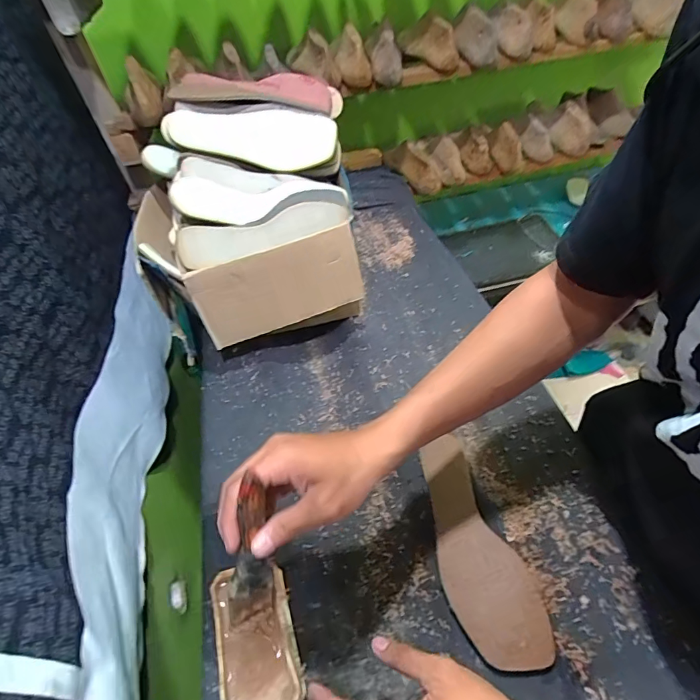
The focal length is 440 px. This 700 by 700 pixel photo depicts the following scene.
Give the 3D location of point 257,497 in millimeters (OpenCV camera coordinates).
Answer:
(-68, 109, 323)

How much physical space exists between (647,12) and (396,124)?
23.67 inches

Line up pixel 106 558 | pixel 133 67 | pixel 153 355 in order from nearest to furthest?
pixel 106 558
pixel 133 67
pixel 153 355

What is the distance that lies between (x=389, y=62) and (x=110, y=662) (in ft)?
3.217

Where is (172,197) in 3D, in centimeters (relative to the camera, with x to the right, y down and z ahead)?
(-22.1, -19.0, 54.5)

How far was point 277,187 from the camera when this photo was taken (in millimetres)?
630

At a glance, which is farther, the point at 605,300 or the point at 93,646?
the point at 93,646

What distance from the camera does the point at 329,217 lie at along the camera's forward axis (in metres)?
0.622

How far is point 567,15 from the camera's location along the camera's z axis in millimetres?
835

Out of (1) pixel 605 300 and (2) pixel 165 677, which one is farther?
(2) pixel 165 677

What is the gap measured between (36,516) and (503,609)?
0.519m

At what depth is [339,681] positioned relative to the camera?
0.417 meters

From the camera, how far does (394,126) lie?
1.263m

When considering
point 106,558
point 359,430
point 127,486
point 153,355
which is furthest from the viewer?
point 153,355

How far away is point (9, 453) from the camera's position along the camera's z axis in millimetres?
501

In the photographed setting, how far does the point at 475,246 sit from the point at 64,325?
1016 millimetres

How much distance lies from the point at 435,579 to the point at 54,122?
91.3 centimetres

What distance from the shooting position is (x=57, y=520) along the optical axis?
54.7 centimetres

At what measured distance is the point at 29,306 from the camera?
594 mm

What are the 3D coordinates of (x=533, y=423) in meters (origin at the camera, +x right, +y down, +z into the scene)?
(0.234, 0.094, 0.559)

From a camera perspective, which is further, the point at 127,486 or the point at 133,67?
the point at 127,486

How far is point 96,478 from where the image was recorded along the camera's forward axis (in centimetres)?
68.7

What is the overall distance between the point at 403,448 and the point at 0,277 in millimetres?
542
